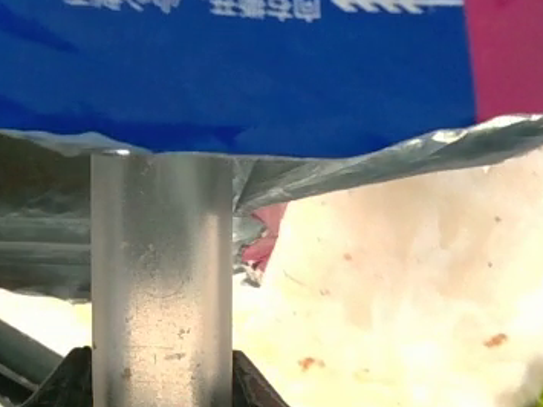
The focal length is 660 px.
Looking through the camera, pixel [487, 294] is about 10 in away.
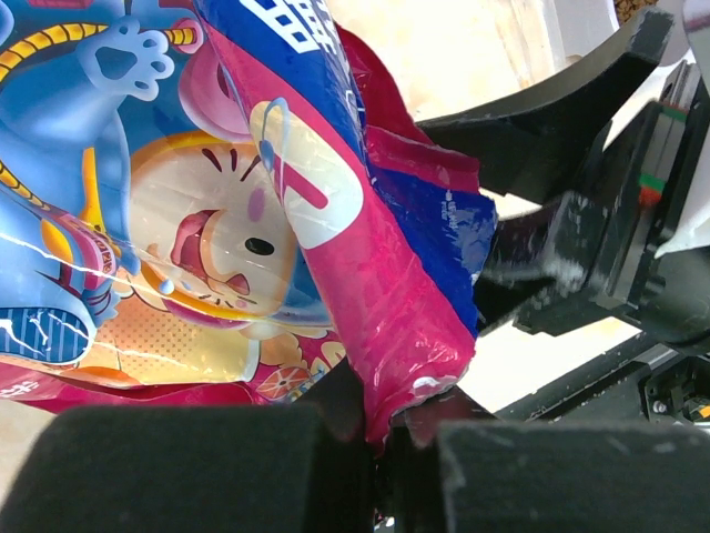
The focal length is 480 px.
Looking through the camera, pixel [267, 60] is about 4 in away.
